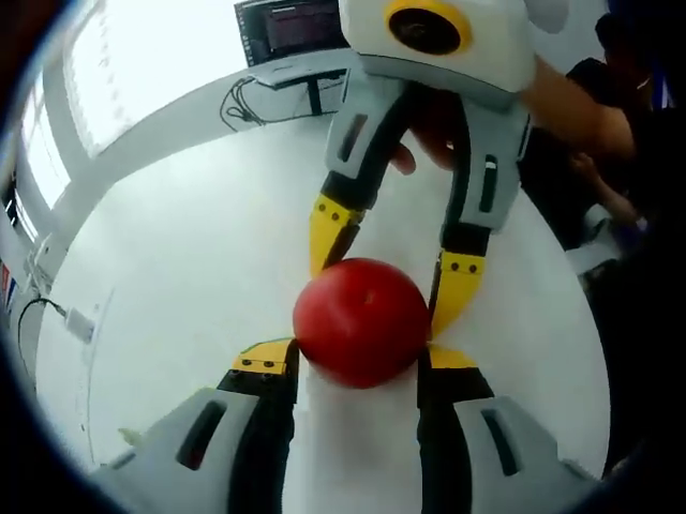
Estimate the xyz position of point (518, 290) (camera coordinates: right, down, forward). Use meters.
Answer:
(0.144, 0.036, 0.153)

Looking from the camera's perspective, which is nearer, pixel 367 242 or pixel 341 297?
pixel 341 297

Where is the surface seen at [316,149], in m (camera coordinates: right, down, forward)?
(-0.054, -0.158, 0.332)

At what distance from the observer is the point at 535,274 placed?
159mm

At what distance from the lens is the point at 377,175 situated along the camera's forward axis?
11.4cm

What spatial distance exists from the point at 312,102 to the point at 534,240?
2.360 ft

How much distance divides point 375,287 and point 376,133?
7.4 centimetres

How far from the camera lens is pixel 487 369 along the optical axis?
119 mm

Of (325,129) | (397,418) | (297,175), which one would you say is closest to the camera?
(397,418)

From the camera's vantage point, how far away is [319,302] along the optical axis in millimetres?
100

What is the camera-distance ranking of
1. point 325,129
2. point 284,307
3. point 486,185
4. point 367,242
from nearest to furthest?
point 486,185 < point 284,307 < point 367,242 < point 325,129

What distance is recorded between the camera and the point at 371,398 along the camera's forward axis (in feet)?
0.390

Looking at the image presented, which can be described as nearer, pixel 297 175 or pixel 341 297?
pixel 341 297

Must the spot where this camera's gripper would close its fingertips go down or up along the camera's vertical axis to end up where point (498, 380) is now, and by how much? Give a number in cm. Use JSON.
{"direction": "down", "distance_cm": 4.0}

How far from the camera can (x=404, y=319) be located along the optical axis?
0.309 ft

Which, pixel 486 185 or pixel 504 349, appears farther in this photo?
pixel 504 349

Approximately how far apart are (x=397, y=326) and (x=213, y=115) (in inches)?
46.59

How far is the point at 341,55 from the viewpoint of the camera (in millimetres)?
389

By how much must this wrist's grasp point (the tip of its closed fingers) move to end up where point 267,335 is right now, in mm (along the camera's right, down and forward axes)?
(-59, 13, 26)

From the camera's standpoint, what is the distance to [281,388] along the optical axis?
6.7 centimetres

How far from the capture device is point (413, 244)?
0.638 feet

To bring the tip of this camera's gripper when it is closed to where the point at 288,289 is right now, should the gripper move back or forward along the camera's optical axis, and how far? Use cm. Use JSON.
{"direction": "forward", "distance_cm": 5.1}

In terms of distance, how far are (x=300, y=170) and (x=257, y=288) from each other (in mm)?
181

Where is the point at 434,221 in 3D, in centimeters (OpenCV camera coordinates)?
(8.2, -2.8, 21.1)

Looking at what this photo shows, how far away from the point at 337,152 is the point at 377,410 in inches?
5.99

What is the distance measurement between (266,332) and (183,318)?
0.091m

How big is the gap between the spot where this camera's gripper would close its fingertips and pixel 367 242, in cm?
9.7
